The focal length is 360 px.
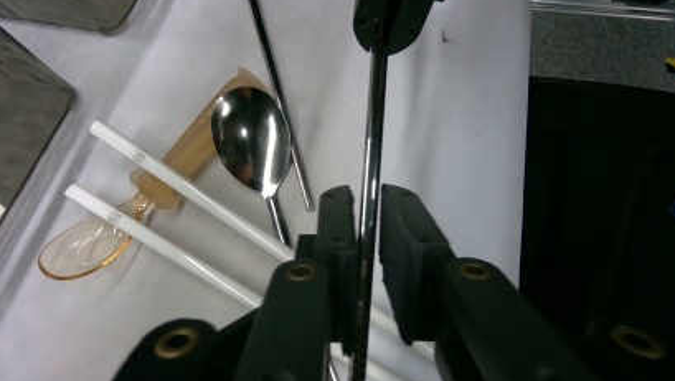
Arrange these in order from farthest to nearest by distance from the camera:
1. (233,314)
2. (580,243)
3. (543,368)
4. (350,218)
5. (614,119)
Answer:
1. (614,119)
2. (580,243)
3. (233,314)
4. (350,218)
5. (543,368)

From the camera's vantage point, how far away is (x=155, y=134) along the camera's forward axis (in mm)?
192

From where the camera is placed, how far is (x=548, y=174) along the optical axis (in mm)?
243

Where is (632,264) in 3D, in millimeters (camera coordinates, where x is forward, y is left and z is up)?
(202, -168, -42)

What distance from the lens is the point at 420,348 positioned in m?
0.145

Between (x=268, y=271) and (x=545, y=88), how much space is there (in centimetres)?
31.3

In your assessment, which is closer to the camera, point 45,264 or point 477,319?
point 477,319

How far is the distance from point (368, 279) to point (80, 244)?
15.8 cm

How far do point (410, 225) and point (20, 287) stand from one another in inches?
7.47

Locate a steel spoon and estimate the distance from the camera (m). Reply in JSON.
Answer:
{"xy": [253, 141], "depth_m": 0.165}

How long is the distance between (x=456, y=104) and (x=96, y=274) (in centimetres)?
19.4

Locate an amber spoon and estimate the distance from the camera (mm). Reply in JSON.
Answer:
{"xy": [93, 246], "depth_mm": 171}

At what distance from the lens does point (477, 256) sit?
0.156 meters

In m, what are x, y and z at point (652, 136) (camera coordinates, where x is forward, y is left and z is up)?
(0.278, -0.246, 0.043)

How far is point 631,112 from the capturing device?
0.986 feet

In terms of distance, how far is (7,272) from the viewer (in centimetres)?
17.0

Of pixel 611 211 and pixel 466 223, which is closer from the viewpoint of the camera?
pixel 466 223

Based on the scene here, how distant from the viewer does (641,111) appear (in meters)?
0.304

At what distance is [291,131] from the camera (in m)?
0.185
